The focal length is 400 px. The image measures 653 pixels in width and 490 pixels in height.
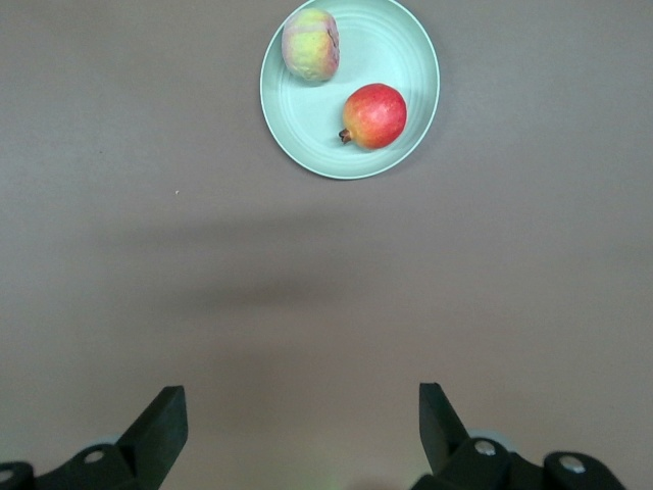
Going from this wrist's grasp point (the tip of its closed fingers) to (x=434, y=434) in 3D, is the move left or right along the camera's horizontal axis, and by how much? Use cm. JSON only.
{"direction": "right", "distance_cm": 4.4}

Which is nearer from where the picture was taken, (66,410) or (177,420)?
(177,420)

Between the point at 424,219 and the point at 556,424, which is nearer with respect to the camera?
the point at 424,219

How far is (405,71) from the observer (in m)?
0.501

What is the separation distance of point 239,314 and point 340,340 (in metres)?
0.156

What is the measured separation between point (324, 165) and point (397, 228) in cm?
13.1

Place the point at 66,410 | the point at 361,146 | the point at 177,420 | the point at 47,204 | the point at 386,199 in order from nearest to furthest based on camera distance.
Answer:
the point at 177,420, the point at 361,146, the point at 386,199, the point at 47,204, the point at 66,410

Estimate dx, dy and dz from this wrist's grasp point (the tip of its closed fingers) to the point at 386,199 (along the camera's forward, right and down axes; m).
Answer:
(0.377, 0.089, -0.124)

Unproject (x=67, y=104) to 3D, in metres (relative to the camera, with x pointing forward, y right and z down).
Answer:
(0.543, -0.363, -0.197)

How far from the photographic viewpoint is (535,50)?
0.488 m

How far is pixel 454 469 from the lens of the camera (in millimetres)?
95

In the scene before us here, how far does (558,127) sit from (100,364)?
29.79 inches

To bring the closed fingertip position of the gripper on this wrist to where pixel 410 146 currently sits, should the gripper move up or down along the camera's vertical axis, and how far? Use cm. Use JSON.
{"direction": "up", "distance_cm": 18.8}

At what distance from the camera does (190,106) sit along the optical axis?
0.533 metres

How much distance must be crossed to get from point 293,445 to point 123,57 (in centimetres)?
62.5

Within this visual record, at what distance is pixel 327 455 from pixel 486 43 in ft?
2.107

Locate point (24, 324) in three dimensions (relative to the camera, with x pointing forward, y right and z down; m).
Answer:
(0.621, -0.483, 0.123)

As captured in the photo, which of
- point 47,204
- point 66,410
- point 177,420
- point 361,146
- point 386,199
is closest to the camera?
point 177,420

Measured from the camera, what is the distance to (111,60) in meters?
0.527

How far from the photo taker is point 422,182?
533 millimetres

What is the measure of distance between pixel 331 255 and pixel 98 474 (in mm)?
473

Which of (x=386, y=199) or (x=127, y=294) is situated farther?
(x=127, y=294)

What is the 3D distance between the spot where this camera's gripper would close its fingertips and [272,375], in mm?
474

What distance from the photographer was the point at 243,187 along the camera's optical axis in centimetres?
55.1

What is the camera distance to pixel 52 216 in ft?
1.903

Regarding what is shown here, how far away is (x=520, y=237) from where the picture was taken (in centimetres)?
53.9

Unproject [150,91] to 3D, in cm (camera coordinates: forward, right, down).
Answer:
(53.2, -24.2, -21.1)
